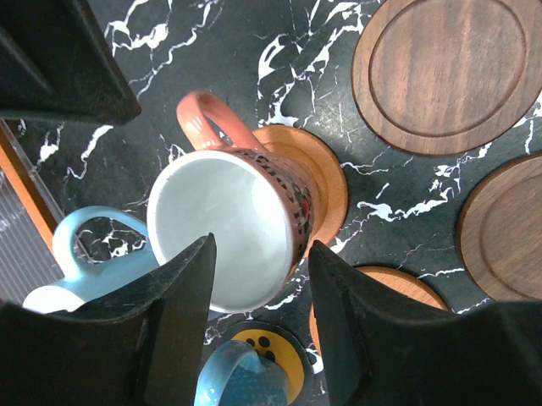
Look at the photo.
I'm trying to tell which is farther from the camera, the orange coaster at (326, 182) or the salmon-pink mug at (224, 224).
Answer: the orange coaster
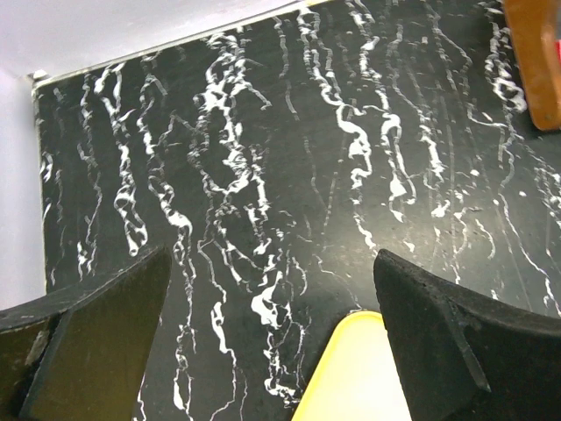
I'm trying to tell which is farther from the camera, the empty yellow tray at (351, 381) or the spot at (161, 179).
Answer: the spot at (161, 179)
